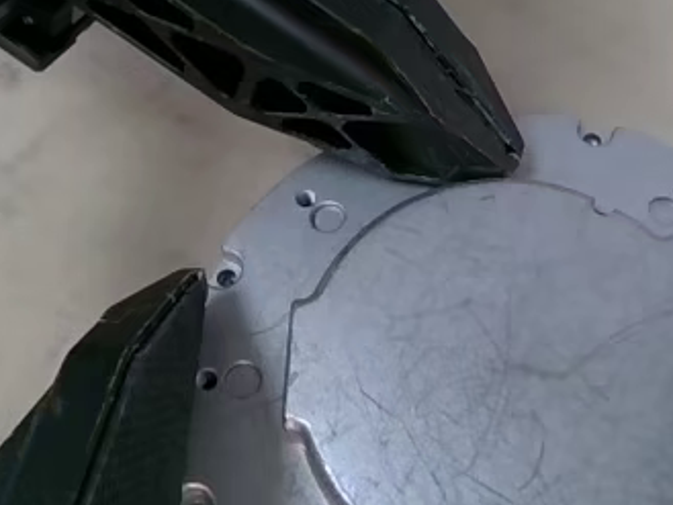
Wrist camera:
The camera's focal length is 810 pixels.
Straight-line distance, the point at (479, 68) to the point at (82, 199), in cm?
8.4 centimetres
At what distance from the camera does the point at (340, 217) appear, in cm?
10.8 centimetres
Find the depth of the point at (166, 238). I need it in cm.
15.1 centimetres
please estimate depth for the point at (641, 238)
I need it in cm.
10.3 centimetres
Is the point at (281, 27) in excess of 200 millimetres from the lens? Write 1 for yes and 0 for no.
0
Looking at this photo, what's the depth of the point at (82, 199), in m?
0.157 metres
